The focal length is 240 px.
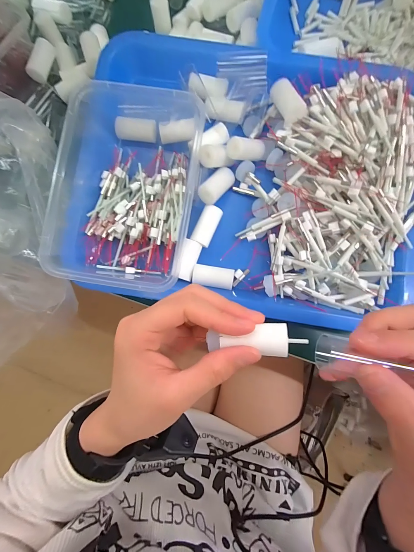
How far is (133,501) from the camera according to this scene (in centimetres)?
28.3

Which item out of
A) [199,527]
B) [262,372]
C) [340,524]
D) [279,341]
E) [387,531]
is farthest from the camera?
[262,372]

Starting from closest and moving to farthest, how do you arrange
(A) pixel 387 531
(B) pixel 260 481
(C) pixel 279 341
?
(C) pixel 279 341, (A) pixel 387 531, (B) pixel 260 481

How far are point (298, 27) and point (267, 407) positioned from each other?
20.55 inches

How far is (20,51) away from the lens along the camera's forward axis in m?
0.305

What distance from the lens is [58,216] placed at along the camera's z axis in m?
0.213

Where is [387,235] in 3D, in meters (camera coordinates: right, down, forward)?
(0.170, -0.038, 0.230)

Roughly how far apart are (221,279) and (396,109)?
0.221 m

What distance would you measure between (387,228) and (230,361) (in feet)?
0.645

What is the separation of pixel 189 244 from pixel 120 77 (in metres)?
0.193

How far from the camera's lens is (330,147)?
0.725 feet

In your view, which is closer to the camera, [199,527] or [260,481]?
[199,527]

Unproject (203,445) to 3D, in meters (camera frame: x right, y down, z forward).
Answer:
(-0.005, 0.253, 0.366)

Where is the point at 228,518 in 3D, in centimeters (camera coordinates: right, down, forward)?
(2.5, 28.3, 28.5)

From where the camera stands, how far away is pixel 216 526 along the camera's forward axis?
0.278 m

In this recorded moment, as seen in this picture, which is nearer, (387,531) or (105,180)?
(387,531)

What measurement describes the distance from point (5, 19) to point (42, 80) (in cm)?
5.1

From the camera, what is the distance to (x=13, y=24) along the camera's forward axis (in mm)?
259

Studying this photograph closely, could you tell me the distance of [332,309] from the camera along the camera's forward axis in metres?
0.232

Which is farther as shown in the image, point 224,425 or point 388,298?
point 224,425

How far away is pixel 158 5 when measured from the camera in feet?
0.950

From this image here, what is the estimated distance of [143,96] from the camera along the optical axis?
9.92 inches

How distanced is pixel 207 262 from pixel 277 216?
82 mm
